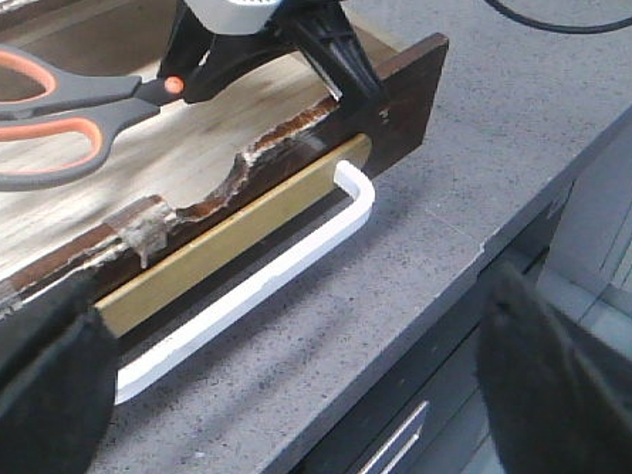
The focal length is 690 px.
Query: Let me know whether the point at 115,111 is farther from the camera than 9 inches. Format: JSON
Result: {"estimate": true}
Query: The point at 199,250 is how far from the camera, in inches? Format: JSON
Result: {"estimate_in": 11.6}
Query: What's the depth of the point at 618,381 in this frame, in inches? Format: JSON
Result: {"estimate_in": 3.3}
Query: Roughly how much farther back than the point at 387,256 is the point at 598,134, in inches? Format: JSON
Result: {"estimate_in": 3.2}
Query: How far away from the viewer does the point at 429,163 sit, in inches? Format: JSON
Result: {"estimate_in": 21.5}
